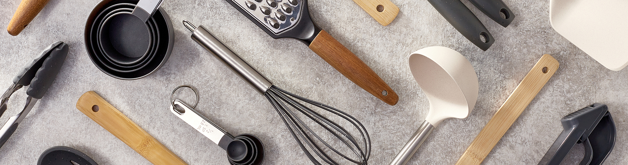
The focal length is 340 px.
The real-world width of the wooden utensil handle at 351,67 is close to 2.6cm.
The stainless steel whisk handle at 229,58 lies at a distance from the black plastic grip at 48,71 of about 20.9cm.
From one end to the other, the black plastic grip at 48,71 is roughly 7.2cm.
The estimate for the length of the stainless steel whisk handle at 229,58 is 12.0cm.
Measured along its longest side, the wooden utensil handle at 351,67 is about 11.8cm.
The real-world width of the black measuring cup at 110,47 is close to 7.7cm.
